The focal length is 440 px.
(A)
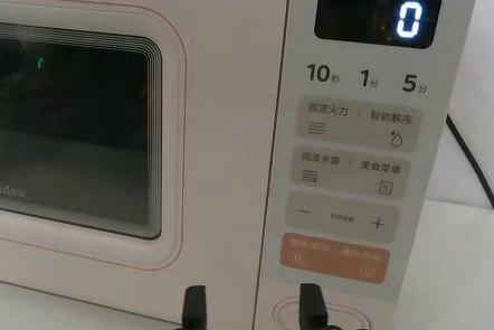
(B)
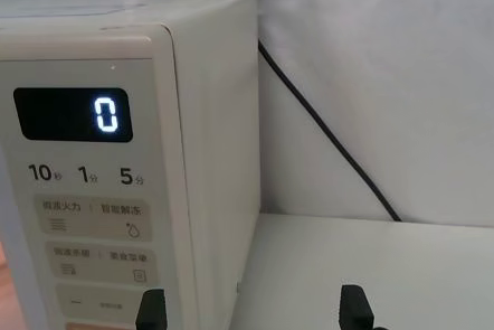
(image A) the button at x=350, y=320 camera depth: 10.0 inches
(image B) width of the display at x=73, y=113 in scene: 0.9 inches
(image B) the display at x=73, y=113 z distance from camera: 7.3 inches
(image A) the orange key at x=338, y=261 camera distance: 9.6 inches
